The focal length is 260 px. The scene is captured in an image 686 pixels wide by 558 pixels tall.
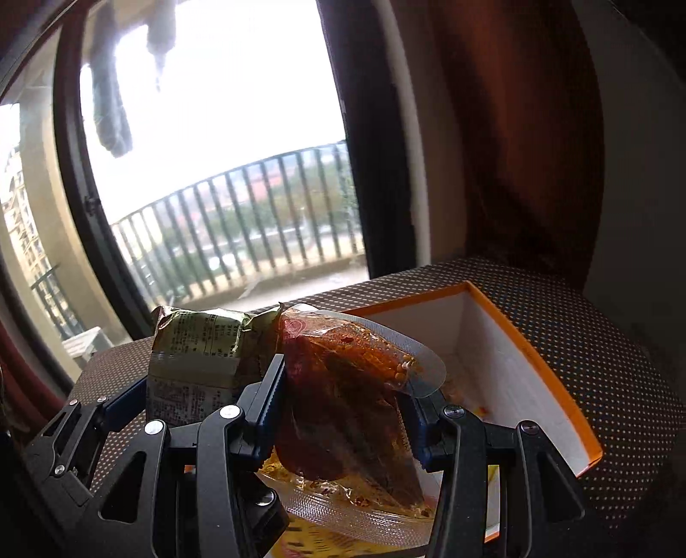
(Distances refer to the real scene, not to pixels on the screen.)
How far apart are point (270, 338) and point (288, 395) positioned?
0.046 meters

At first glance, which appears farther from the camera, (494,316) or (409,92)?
(409,92)

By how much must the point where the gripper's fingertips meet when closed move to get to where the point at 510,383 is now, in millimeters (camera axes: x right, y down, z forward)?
(161, 46, 78)

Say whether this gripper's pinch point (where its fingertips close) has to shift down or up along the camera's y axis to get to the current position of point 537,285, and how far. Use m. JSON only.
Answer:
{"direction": "up", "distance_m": 0.059}

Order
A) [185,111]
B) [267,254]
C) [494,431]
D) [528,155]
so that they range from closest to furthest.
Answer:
[494,431] < [528,155] < [185,111] < [267,254]

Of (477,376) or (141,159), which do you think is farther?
(141,159)

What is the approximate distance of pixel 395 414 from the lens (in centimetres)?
9.1

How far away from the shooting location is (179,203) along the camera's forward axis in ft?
1.805

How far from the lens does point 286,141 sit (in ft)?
1.729

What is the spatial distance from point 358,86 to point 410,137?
0.159 meters

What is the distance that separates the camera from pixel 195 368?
12.3 cm

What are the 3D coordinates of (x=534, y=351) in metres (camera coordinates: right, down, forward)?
(0.159, 0.045, 0.174)

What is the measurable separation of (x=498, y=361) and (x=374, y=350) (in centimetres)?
20.5

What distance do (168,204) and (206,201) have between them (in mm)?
110

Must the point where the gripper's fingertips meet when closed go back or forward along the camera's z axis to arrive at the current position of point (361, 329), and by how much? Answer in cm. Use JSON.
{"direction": "back", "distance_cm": 3.0}

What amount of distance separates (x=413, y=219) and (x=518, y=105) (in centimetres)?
35.6

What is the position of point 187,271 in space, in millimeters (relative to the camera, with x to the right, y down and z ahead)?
(-429, -71, 651)

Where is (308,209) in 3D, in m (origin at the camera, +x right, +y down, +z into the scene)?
(-0.082, -0.217, 0.631)

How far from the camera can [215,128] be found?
473 mm

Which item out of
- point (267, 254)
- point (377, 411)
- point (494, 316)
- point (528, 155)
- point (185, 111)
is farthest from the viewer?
point (267, 254)

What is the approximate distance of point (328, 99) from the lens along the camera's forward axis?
48.1 centimetres

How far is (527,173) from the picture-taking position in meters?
0.362

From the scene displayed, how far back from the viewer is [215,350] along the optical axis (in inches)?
5.04

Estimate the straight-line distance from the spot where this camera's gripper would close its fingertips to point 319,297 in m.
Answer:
0.400

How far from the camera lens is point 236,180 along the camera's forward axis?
1.827 feet

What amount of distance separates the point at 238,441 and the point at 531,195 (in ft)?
1.819

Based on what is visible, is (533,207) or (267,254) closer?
(533,207)
